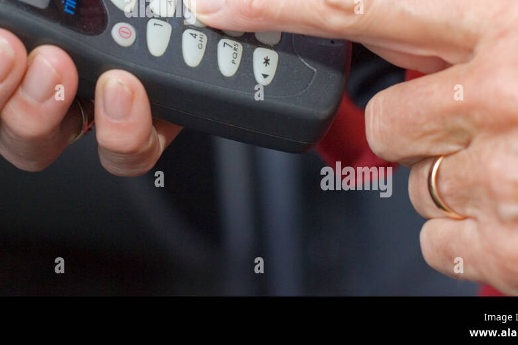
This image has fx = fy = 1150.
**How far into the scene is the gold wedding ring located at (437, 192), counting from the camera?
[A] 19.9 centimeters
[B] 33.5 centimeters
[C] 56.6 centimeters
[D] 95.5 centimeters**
[B]

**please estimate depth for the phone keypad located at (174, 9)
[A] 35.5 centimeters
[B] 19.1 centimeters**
[A]

